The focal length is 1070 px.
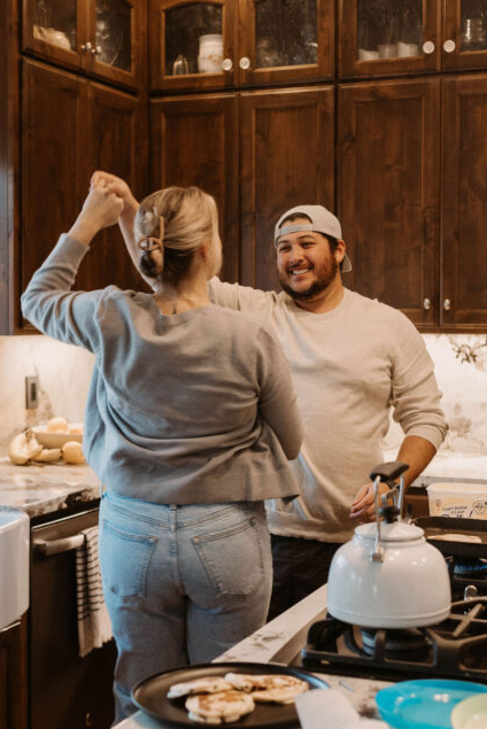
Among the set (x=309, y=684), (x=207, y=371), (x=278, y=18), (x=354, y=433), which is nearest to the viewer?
(x=309, y=684)

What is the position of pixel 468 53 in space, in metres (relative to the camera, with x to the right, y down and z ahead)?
(0.76, -1.06, 3.63)

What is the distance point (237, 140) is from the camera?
3960mm

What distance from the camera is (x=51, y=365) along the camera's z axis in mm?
3975

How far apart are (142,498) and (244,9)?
8.22 feet

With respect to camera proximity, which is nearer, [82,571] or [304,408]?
[304,408]

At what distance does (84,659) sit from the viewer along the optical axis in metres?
3.20

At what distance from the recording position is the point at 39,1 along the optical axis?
11.0 ft

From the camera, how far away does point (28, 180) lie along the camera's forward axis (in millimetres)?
3299

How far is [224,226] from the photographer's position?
13.1 feet

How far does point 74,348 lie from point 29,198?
3.04ft

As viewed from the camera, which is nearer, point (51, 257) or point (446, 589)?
point (446, 589)

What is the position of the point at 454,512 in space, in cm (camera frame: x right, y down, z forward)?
(51, 36, 259)

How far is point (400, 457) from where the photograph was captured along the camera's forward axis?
246 centimetres

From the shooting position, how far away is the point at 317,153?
384 cm

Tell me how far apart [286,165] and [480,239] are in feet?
2.48

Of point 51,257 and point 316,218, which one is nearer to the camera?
point 51,257

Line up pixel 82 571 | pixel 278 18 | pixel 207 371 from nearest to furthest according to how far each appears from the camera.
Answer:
pixel 207 371
pixel 82 571
pixel 278 18

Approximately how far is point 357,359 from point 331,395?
108mm

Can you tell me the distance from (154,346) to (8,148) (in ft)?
5.18

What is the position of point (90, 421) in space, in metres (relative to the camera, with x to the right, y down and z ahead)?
(-0.29, 0.11, 2.06)

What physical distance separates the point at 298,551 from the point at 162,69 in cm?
222

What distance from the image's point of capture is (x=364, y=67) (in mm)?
3750
